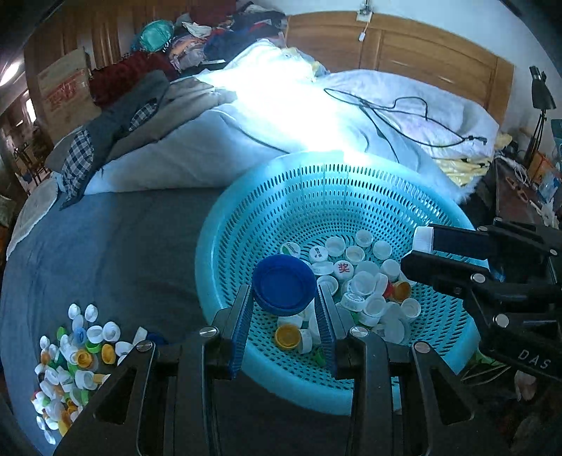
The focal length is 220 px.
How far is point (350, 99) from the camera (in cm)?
47.5
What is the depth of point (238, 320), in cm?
8.7
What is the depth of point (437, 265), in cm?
9.0
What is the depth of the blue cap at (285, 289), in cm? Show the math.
True span ≈ 3.8 cm
Endpoints: (277, 254), (291, 315)
Apparent span = √((291 - 277)² + (315 - 254)²) = 63 px
Distance from the camera = focal length × true span / apparent span = 220 × 3.8 / 63 = 13.3 cm
